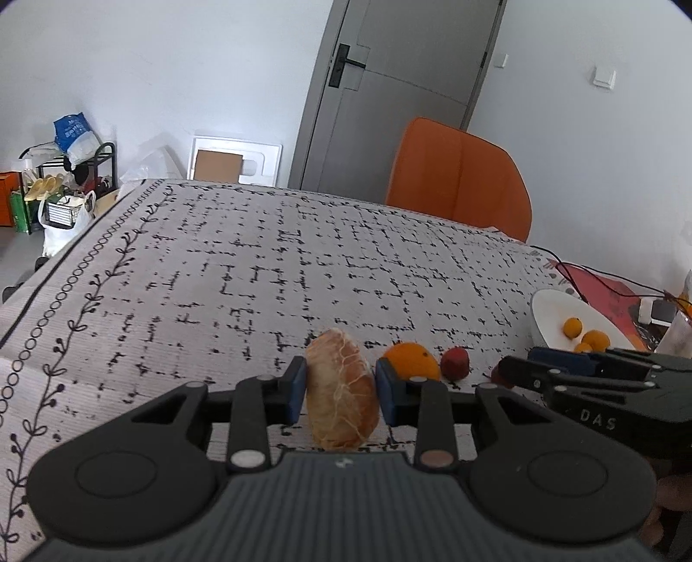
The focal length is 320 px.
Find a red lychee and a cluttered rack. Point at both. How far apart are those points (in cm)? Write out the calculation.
Red lychee: at (454, 363), depth ~ 22.4 cm
Cluttered rack: at (78, 170), depth ~ 117.8 cm
Difference across the image ~ 163.3 cm
Depth difference = 117.8 - 22.4 = 95.4 cm
Straight-line distance = sqrt(difference across the image**2 + depth difference**2) = sqrt(163.3**2 + 95.4**2) = 189.1 cm
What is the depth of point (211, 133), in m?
1.406
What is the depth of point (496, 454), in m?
0.057
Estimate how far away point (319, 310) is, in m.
0.253
